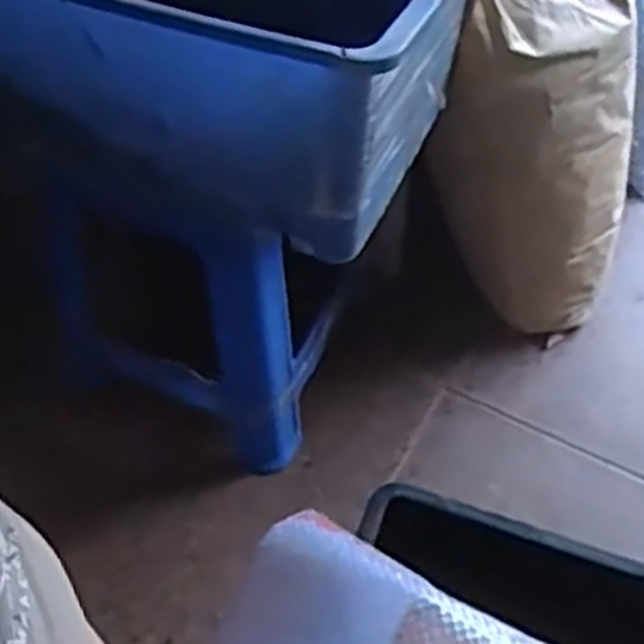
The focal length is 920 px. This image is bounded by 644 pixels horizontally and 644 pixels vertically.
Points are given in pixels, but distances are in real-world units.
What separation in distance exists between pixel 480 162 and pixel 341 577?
2.761 ft

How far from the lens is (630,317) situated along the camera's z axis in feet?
4.684

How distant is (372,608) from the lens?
41.7cm

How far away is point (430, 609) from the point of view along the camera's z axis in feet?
1.335

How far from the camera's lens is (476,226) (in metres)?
1.261

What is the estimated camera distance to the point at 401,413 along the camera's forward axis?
134.7cm

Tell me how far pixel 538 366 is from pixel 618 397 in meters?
0.122

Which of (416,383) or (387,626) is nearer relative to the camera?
(387,626)

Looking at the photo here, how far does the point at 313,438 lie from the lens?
1.311 m

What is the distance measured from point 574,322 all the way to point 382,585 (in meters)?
1.044

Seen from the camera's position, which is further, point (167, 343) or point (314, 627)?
point (167, 343)

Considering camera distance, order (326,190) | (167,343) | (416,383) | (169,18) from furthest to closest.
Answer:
1. (416,383)
2. (167,343)
3. (326,190)
4. (169,18)

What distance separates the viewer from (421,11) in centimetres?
73.4

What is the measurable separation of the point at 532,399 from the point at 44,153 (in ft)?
2.484

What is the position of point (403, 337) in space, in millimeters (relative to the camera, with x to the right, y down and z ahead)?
(117, 19, 1333)

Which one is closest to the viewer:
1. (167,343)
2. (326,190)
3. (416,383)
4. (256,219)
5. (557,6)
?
(326,190)

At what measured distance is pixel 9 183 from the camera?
1086mm

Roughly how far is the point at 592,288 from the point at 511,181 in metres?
0.257

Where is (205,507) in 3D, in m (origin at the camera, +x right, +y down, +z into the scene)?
(-0.151, 0.236, 1.244)

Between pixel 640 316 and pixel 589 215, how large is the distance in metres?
0.231

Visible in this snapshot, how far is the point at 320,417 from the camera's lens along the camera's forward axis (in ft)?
4.316

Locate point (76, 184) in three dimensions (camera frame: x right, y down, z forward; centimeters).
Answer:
(-29.0, -16.3, 108.1)
